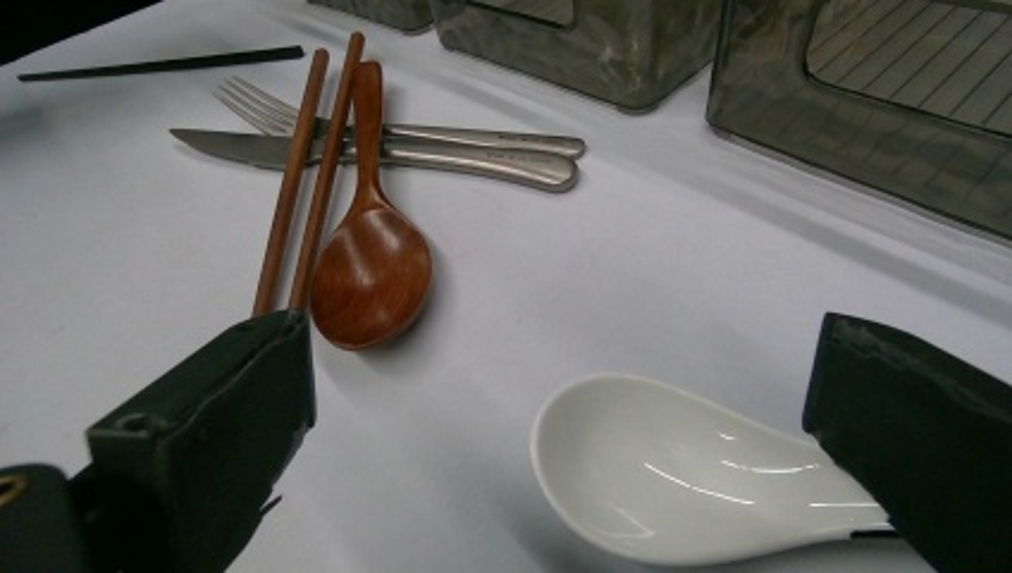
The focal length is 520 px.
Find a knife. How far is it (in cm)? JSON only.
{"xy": [538, 170], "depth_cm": 20.6}
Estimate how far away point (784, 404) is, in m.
0.13
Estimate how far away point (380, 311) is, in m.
0.16
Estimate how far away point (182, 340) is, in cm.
18.8
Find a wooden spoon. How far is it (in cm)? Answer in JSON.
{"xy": [373, 268], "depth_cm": 17.2}
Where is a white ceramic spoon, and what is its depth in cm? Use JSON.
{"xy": [679, 483], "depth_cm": 11.9}
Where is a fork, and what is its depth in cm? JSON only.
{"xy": [268, 113], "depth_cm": 29.0}
